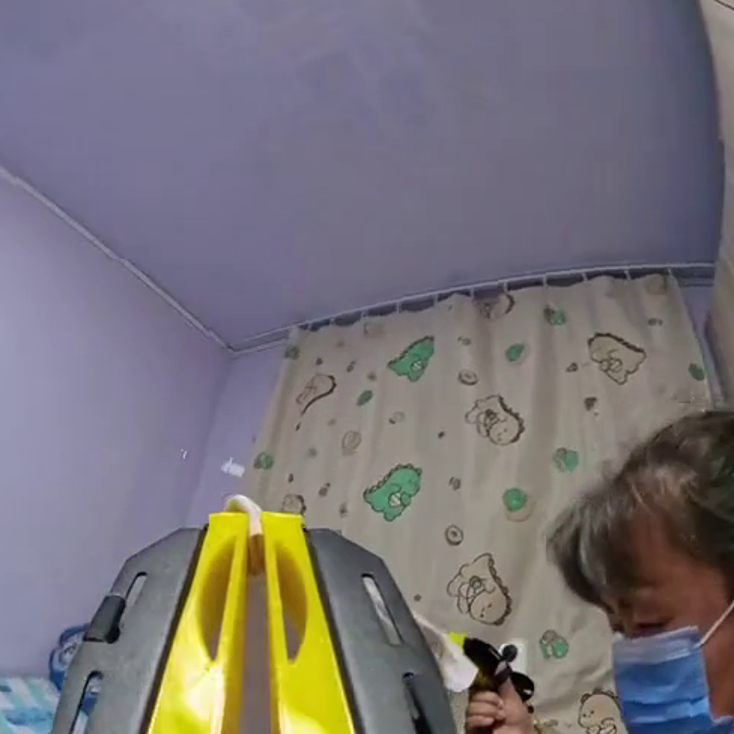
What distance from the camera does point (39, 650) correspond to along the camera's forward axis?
1.513 m

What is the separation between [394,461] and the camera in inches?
91.17

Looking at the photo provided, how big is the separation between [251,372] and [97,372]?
128.0cm

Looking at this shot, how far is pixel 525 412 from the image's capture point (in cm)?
220.4

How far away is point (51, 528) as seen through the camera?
6.157ft

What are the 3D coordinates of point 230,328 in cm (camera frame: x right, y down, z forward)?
(-112.8, -36.1, 352.6)

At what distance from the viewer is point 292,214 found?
8.627ft

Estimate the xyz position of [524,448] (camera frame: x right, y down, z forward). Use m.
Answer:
(0.801, 0.365, 2.082)

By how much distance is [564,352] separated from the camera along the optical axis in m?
2.355

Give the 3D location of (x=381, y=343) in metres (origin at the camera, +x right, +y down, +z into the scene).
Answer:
(0.097, -0.158, 2.912)

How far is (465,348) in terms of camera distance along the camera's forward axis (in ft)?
8.511

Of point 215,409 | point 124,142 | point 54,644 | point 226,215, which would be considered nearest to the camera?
point 54,644

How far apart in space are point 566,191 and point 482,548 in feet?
6.522

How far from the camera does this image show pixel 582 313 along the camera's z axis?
246.8 centimetres

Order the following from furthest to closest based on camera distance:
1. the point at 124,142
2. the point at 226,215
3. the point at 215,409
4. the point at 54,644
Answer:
the point at 215,409, the point at 226,215, the point at 124,142, the point at 54,644

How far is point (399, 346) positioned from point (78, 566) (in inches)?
98.37

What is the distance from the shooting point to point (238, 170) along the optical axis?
2.372 metres

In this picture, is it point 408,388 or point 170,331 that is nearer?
point 408,388

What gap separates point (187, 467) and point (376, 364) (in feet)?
5.323

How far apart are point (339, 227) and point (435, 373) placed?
3.507 ft

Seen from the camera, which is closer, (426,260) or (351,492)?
(351,492)

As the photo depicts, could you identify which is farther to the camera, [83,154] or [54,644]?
[83,154]

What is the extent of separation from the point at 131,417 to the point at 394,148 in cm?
236.2
